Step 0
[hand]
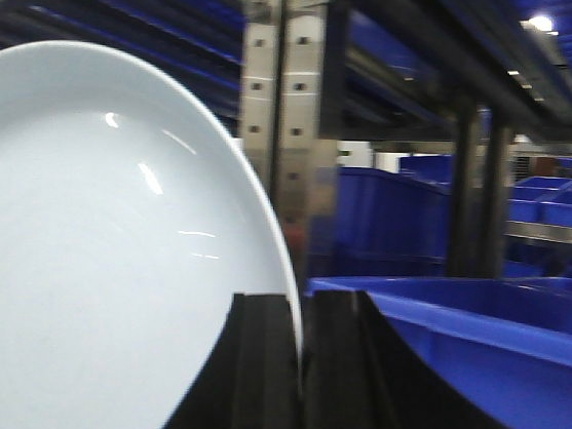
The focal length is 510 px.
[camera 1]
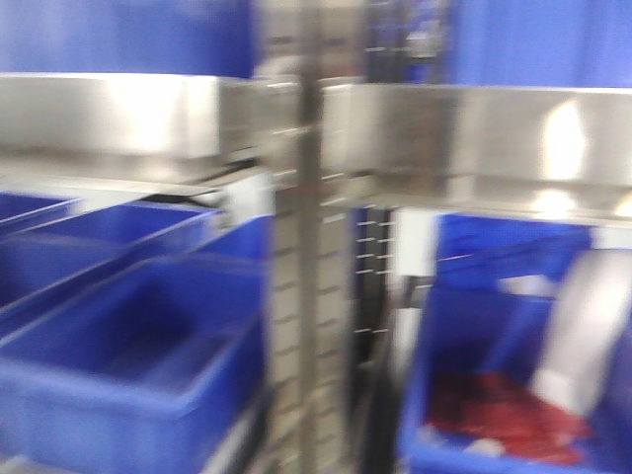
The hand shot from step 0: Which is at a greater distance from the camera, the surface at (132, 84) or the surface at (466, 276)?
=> the surface at (466, 276)
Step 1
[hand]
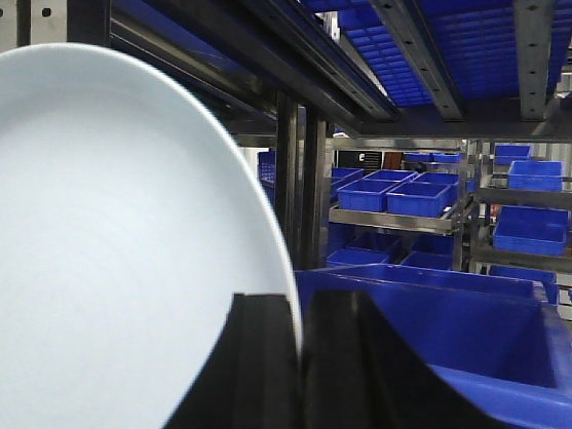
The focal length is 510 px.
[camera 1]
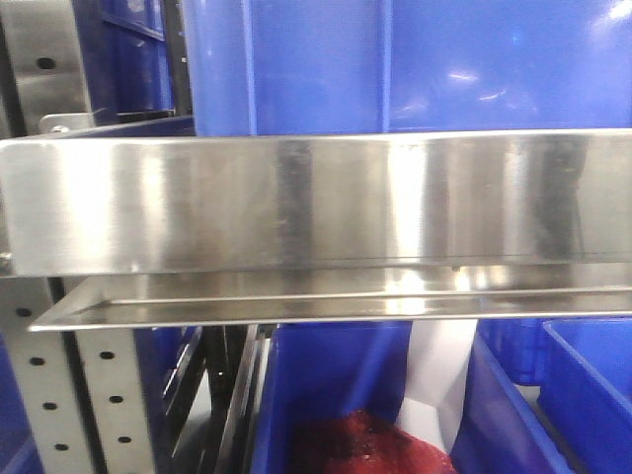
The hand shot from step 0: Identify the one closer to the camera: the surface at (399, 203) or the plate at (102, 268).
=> the plate at (102, 268)
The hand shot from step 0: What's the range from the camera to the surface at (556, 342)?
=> ~29.5 cm
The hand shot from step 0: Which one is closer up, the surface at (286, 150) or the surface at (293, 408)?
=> the surface at (293, 408)
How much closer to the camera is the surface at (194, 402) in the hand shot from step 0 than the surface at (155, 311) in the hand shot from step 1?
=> 7.4 cm
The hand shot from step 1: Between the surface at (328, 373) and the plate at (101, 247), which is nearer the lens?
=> the surface at (328, 373)
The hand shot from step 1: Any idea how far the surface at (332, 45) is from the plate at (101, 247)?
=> ~61.9 cm
